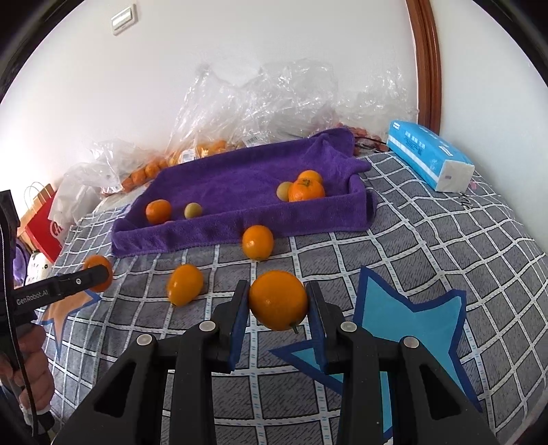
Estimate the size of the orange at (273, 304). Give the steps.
Real size: about 2.9 cm
Edges: (258, 320), (298, 280)
Size in the image = sqrt((298 - 258)^2 + (320 - 280)^2) = 57 px
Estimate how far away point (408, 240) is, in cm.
18.2
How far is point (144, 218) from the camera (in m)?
0.282
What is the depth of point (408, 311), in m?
0.138
